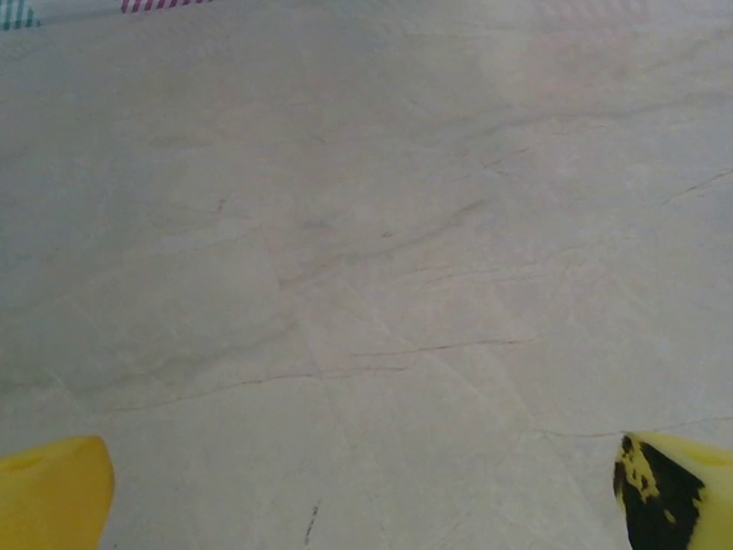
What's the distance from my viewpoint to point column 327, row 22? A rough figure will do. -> 35 centimeters
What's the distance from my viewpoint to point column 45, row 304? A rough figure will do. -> 22 centimeters
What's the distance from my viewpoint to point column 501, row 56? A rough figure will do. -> 29 centimeters
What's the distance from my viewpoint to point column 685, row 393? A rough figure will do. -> 16 centimeters
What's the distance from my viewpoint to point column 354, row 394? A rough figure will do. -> 17 centimeters
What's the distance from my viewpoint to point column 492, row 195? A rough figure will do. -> 22 centimeters
